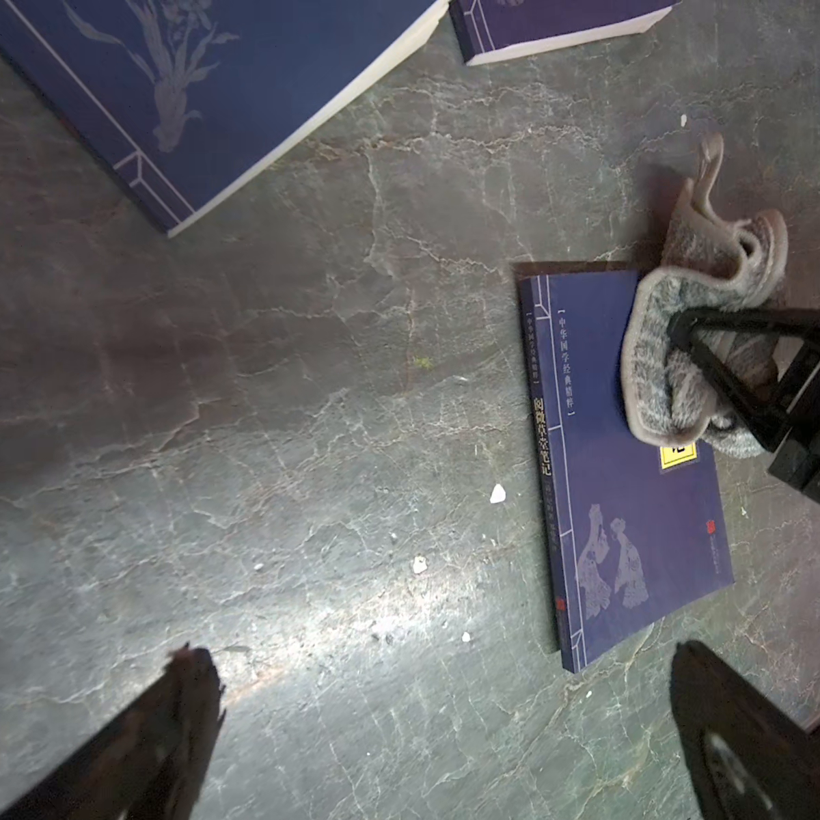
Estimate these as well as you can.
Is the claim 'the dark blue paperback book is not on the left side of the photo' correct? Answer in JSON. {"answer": "yes"}
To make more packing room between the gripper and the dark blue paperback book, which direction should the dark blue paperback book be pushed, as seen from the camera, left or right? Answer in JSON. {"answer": "right"}
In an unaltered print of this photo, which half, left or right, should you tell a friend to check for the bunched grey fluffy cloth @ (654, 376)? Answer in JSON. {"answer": "right"}
